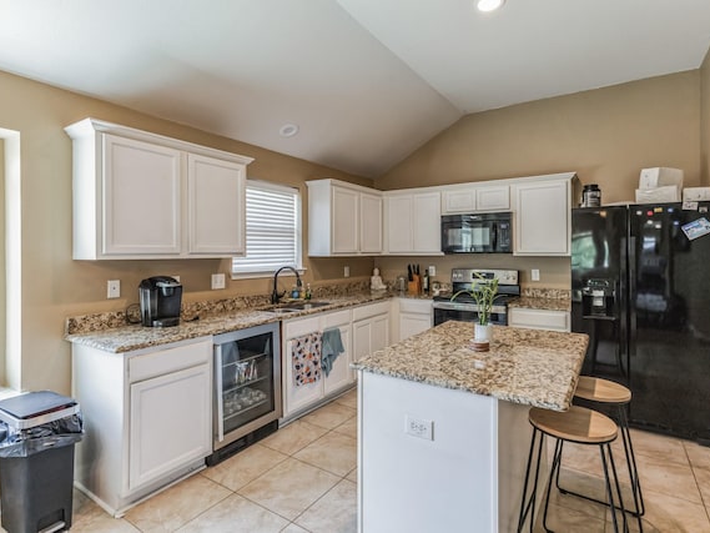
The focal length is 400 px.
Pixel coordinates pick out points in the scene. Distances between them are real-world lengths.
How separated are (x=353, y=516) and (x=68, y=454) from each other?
1544 millimetres

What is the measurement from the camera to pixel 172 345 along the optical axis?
8.03ft

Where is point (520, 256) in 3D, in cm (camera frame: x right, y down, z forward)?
(183, -11, 438)

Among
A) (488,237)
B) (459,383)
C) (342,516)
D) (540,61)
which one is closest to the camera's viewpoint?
(459,383)

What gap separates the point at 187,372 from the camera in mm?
2528

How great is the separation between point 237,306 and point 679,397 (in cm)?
359

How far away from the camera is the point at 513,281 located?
14.4ft

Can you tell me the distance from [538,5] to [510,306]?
2.45 m

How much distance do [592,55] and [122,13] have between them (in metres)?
3.47

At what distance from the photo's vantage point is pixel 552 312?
3.61m

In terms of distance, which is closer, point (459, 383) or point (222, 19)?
point (459, 383)

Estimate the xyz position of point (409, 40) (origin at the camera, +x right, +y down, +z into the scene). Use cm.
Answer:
(43, -176, 313)

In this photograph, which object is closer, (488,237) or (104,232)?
(104,232)

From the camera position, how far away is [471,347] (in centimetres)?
204

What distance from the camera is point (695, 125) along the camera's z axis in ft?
11.6

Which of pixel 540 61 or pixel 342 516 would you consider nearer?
pixel 342 516

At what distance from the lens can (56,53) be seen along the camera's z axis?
232 cm

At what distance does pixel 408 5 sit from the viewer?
2.71 metres

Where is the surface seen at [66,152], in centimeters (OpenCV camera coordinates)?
(-179, -71, 258)

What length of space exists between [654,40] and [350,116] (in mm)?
2571

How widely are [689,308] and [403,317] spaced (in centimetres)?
256

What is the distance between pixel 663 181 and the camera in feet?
10.7

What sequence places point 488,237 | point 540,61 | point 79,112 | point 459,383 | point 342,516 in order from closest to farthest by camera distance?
point 459,383 → point 342,516 → point 79,112 → point 540,61 → point 488,237
